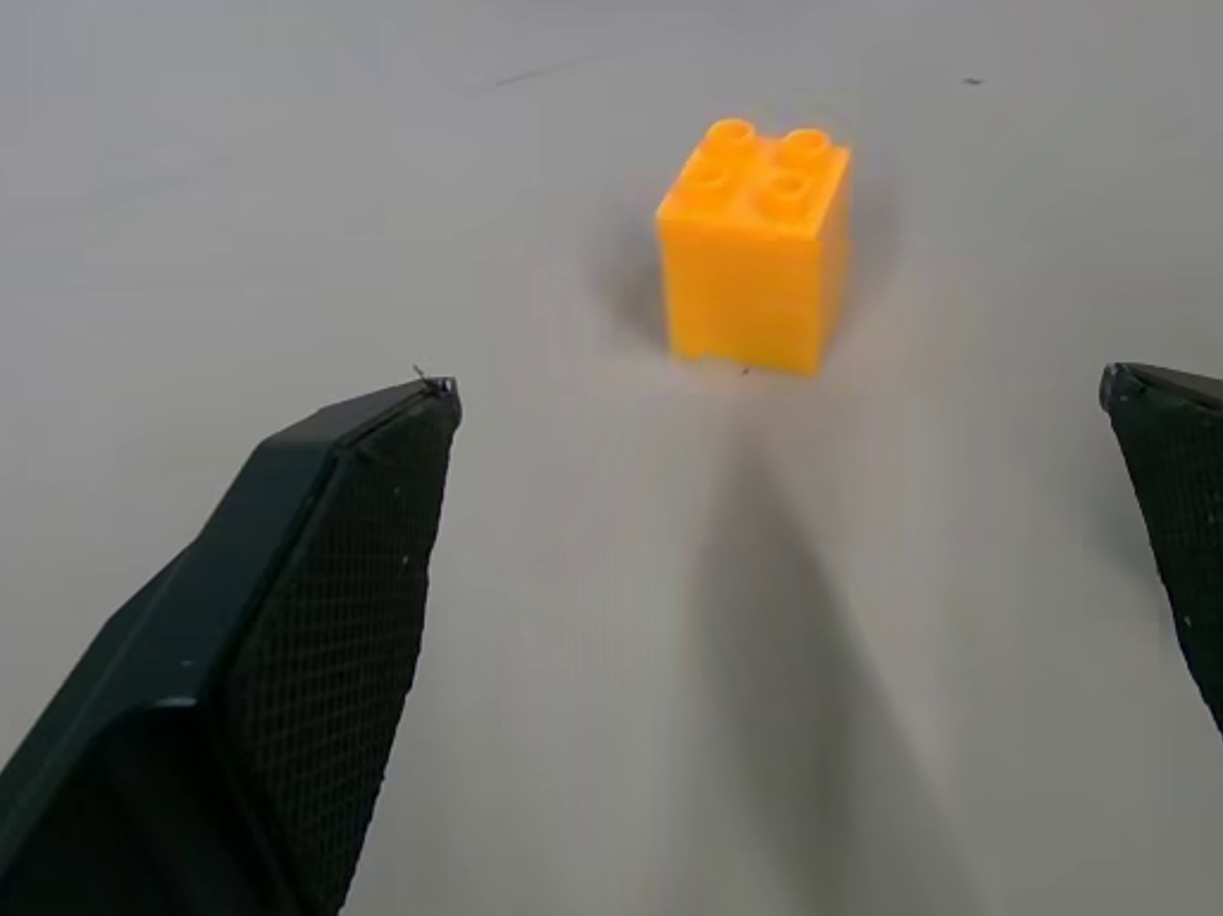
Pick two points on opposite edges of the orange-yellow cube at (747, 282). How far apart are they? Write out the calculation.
Physical size ≈ 4.4 cm
Opposite edges: (737, 362), (766, 140)
Size in pixels = √((766 - 737)² + (362 - 140)²) = 224 px
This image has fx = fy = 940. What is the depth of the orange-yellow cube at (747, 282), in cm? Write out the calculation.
Depth = focal length × physical size / size in pixels = 940 × 4.4 / 224 = 18.5 cm
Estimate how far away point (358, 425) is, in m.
0.078
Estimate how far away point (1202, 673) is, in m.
0.083
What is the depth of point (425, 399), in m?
0.092
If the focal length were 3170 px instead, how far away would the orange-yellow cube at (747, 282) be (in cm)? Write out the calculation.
Depth = focal length × physical size / size in pixels = 3170 × 4.4 / 224 = 62.3 cm
